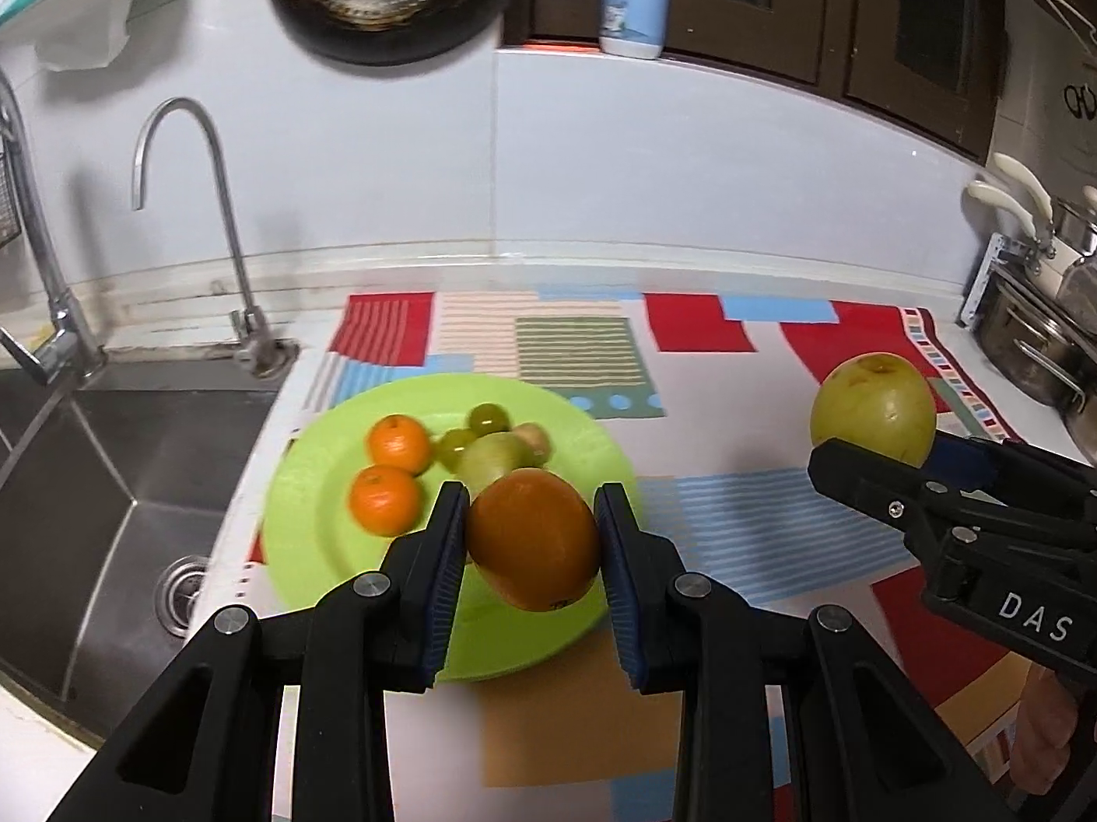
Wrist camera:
**Question:** What's the camera depth reading for the round orange fruit at pixel (530, 532)?
Options: 6.3 cm | 10.1 cm
**Answer:** 10.1 cm

**Question:** Tell me how wide the round orange fruit at pixel (530, 532) is.
**Answer:** 2.9 cm

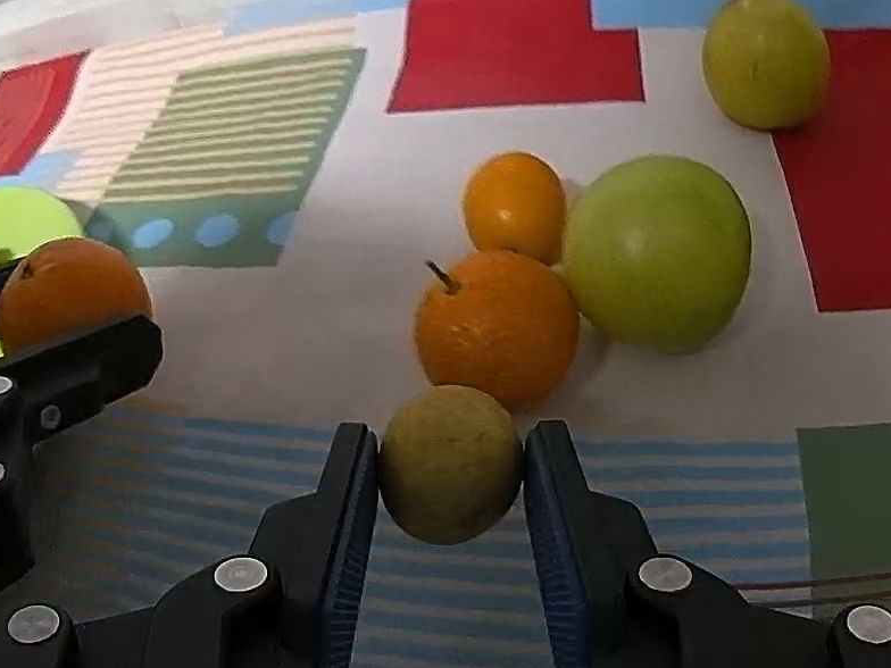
**Question:** What's the camera depth reading for the green apple at pixel (657, 238)?
Options: 8.9 cm | 15.6 cm | 5.0 cm
**Answer:** 15.6 cm

**Question:** Tell me how wide the green apple at pixel (657, 238) is.
Options: 3.2 cm | 4.6 cm
**Answer:** 4.6 cm

